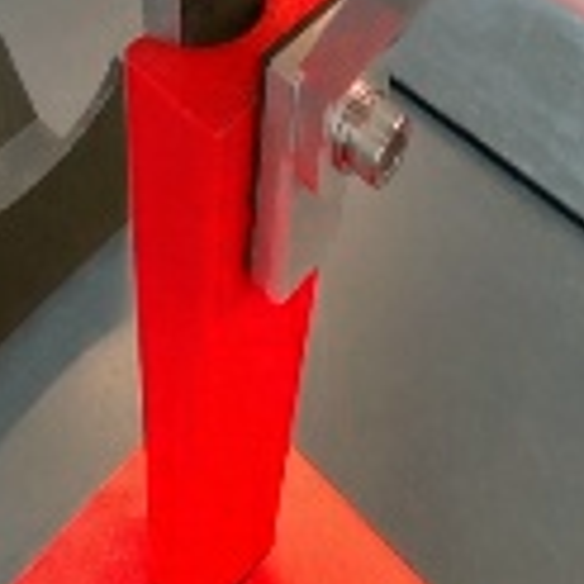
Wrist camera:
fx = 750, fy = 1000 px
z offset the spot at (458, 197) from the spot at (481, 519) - 10.2 centimetres
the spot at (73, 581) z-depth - 24.2 centimetres
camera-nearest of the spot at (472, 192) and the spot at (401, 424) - The spot at (401, 424)
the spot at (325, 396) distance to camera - 35.6 centimetres
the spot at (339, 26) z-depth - 11.3 centimetres
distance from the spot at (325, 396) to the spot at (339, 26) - 25.3 centimetres
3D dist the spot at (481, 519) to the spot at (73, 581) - 18.2 centimetres
